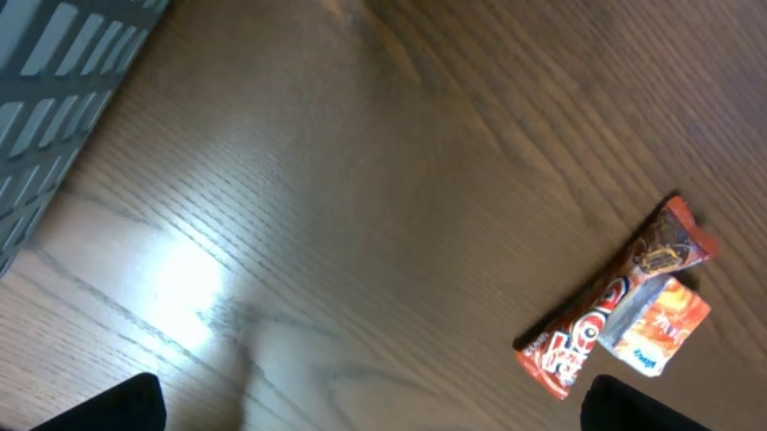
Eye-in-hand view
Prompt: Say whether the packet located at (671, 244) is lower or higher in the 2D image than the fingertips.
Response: The packet located at (671, 244) is higher in the 2D image.

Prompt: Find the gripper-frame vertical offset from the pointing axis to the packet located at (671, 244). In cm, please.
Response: The TCP, moving up or down in gripper coordinates to center on the packet located at (671, 244), needs to go 7.0 cm down.

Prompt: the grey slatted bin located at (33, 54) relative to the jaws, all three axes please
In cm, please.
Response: 11.5 cm left, 6.5 cm up and 9.1 cm forward to reach the grey slatted bin.

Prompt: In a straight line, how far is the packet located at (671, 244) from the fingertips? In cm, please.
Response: It measures 32.0 cm.

